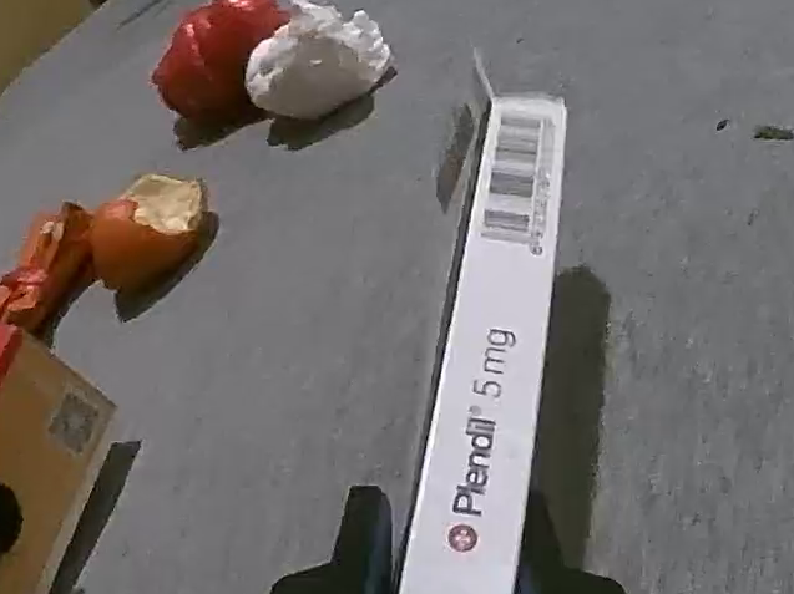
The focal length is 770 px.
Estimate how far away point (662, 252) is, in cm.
16.7
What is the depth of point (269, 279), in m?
0.231
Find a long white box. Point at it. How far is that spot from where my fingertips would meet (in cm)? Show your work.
Where the fingertips would meet: pixel (440, 516), depth ≈ 12.9 cm
Long white box: pixel (497, 328), depth ≈ 11.3 cm
Forward = object depth − fingertip depth = 11.3 − 12.9 = -1.6 cm
Right of the fingertips ≈ 0.8 cm
Down from the fingertips ≈ -3.3 cm
Straight-line distance = √(forward² + right² + down²) = √((-1.6)² + 0.8² + (-3.3)²) = 3.8 cm
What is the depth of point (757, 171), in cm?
16.8
